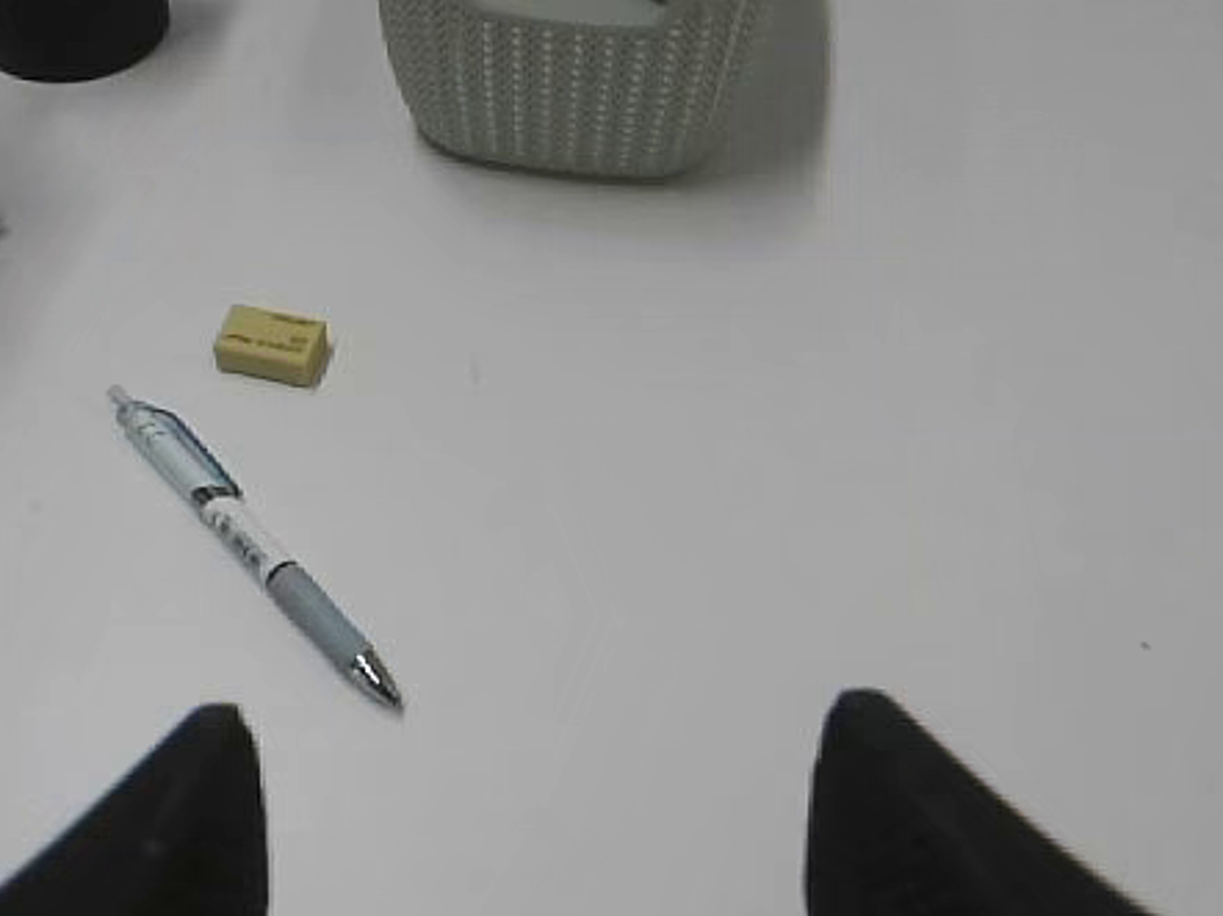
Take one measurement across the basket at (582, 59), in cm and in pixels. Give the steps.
Actual size ≈ 13.3 cm
Edges: (385, 47), (762, 47)
Size in the image = 762 − 385 = 377 px
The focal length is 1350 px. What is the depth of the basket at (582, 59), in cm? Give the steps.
Distance = focal length × actual size ÷ size in the image = 1350 × 13.3 ÷ 377 = 47.6 cm
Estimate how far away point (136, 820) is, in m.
0.095
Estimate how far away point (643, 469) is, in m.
0.428
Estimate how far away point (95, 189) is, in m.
0.493
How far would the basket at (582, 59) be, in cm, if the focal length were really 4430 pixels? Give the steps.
Distance = focal length × actual size ÷ size in the image = 4430 × 13.3 ÷ 377 = 156.3 cm
